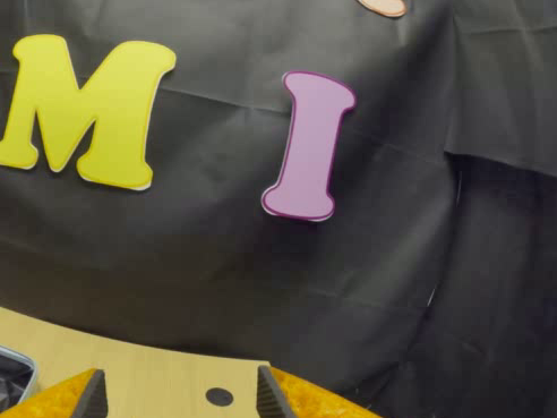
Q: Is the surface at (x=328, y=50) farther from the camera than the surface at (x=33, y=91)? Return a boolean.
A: True
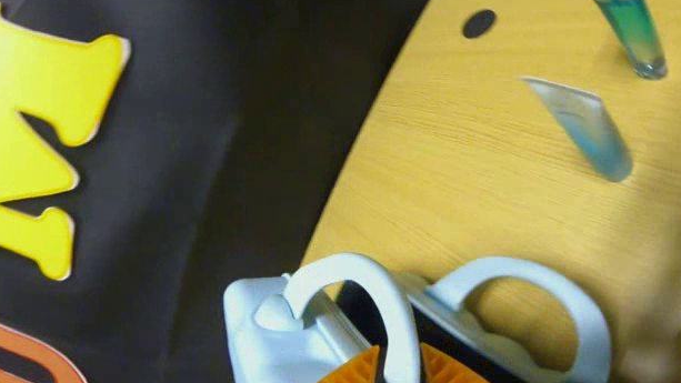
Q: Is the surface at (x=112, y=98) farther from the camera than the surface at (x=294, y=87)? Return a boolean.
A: False
